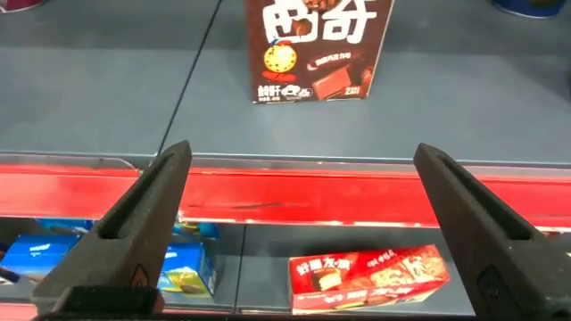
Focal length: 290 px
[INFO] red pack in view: 1
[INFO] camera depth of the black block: No black block in view
